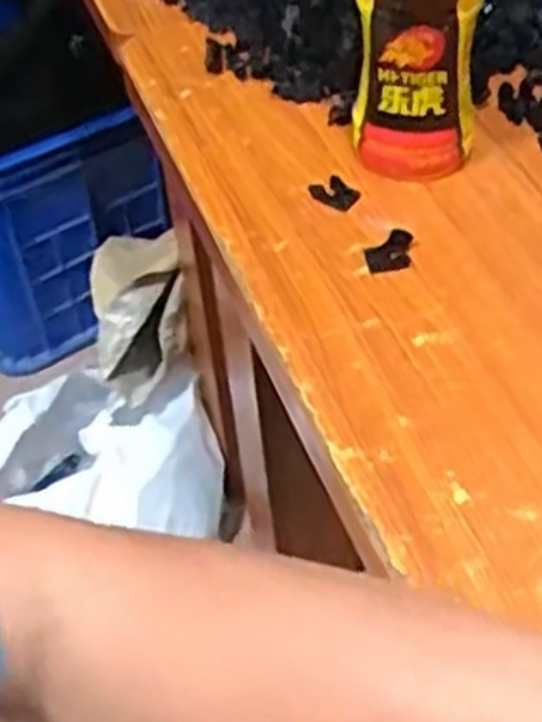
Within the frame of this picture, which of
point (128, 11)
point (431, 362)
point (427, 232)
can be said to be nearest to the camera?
point (431, 362)

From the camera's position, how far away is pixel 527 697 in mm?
286

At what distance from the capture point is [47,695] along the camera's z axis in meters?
0.28

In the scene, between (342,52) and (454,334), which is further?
(342,52)

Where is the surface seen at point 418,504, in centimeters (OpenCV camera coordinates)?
(6.2, 6.0, 42.7)

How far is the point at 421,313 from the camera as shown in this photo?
50.0cm

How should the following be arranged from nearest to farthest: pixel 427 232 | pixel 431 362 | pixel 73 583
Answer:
pixel 73 583
pixel 431 362
pixel 427 232

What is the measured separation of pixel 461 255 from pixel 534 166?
0.09 m

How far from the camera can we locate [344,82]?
62.0cm

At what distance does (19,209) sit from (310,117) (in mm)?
639

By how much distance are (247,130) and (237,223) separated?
0.300 feet

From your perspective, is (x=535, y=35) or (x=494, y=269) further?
(x=535, y=35)

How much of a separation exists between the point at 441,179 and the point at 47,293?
0.81 m

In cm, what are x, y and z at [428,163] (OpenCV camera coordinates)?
(8.8, -11.1, 56.3)

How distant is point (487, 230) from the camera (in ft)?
1.77

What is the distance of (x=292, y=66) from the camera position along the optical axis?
0.64 m

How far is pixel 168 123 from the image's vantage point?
0.62 metres

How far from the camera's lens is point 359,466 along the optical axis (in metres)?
0.44

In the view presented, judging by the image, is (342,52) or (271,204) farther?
(342,52)

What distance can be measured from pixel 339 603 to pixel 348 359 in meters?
0.20

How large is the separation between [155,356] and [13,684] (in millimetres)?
788

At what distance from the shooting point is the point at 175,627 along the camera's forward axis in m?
0.28

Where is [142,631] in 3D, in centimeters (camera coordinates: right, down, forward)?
(-3.4, 7.2, 28.3)
